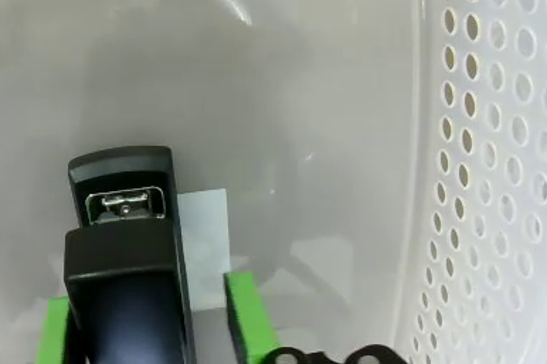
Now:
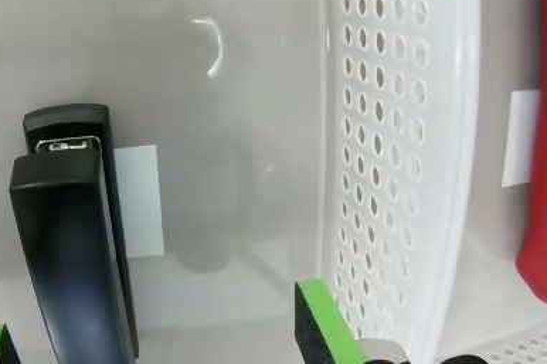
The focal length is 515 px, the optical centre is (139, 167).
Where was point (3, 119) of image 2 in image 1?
[42, 164]
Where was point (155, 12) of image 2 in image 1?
[224, 31]
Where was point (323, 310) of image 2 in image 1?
on the gripper
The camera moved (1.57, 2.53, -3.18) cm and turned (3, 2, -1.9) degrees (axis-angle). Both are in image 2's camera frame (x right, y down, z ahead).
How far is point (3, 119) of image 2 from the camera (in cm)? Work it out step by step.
Match in image 1: (42, 164)
Lens distortion: small
Without the rotation = (42, 164) rotated by (-3, -2, 1.9) degrees = (23, 188)
Disparity in y = 188 - 119 = 69 px
Pixels from centre = 188 - 167 = 21 px
Depth = (focal length * move down - pixels from centre * move ahead) / disparity = (515 * 2.53 - 21 * (-3.18)) / 69 = (1302.95 - (-66.78)) / 69 = 1369.73 / 69 = 19.9 cm
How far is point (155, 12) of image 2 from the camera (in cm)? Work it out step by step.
Match in image 1: (224, 31)
Lens distortion: too large to triangulate
Depth by eye ≈ 18.4 cm
